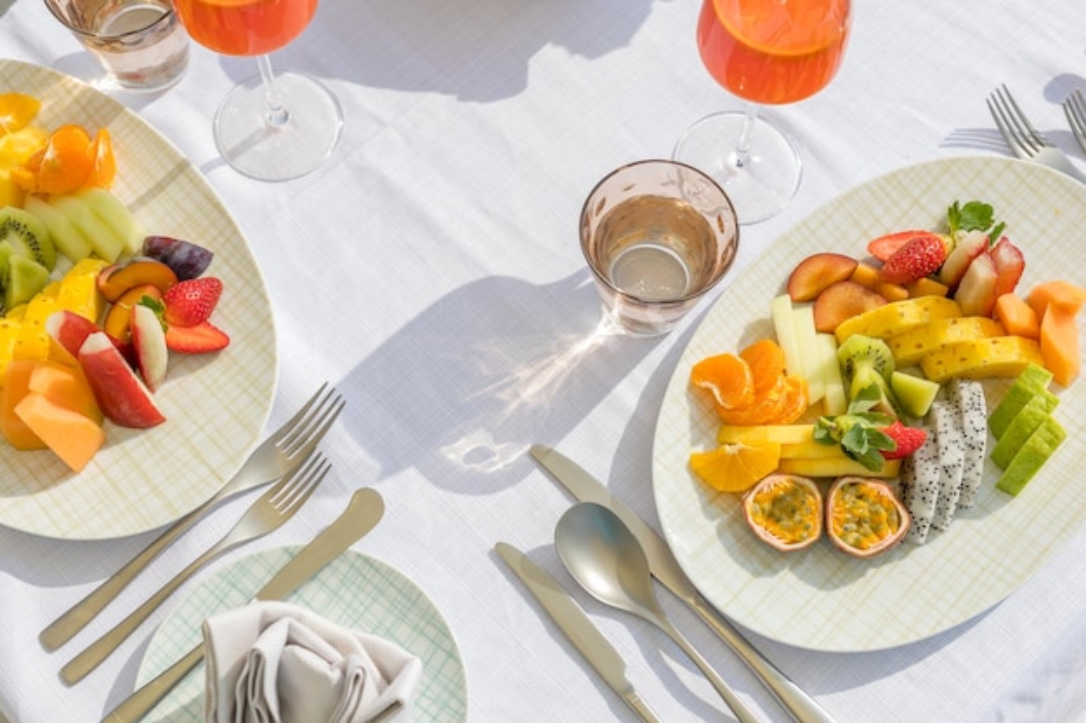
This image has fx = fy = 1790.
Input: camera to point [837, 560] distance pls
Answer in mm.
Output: 962 millimetres
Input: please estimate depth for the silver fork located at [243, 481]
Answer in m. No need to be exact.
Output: 0.98 metres
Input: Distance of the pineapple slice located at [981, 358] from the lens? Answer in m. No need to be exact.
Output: 0.98 metres
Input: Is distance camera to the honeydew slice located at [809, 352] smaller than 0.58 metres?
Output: no
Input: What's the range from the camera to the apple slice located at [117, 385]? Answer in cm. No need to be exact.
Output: 96 centimetres
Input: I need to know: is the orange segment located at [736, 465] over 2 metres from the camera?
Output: no
